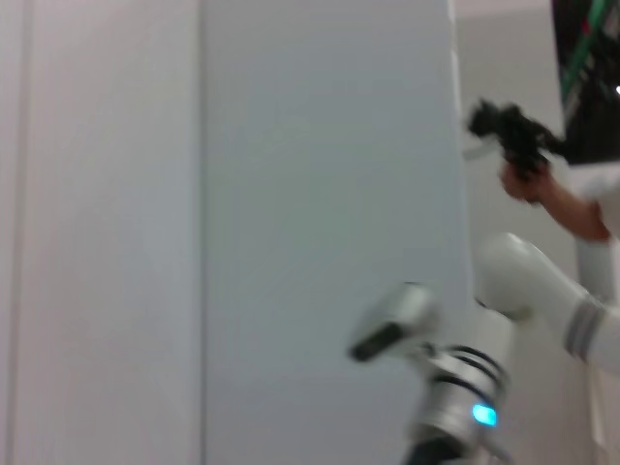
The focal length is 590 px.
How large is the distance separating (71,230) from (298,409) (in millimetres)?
408

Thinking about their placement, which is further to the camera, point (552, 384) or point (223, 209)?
point (552, 384)

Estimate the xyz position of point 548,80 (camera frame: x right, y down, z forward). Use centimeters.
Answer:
(69.9, -44.1, 169.9)

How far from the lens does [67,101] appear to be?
598 millimetres

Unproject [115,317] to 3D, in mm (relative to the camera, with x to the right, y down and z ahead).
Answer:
(-208, 91, 657)

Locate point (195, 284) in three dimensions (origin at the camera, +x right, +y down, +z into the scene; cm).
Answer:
(-15.7, 7.1, 85.7)

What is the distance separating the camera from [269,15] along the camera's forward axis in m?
0.914

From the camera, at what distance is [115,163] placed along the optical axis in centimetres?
67.7

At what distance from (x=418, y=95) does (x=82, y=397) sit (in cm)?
59.6

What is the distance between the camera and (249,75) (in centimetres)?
90.5

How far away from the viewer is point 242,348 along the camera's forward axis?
850mm

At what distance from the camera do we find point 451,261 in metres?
0.818

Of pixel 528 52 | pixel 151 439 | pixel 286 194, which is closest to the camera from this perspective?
pixel 151 439

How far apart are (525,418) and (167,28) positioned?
57.95 inches

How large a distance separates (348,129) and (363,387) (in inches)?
14.55

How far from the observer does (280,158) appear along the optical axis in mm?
879

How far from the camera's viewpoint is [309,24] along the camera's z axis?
2.959 ft

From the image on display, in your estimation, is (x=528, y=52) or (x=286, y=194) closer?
(x=286, y=194)

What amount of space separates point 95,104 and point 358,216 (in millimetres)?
384

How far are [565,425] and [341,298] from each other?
47.86 inches

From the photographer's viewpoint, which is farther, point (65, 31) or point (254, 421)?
point (254, 421)

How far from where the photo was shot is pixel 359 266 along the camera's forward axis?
2.746ft

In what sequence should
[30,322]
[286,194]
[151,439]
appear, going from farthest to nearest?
[286,194] → [151,439] → [30,322]
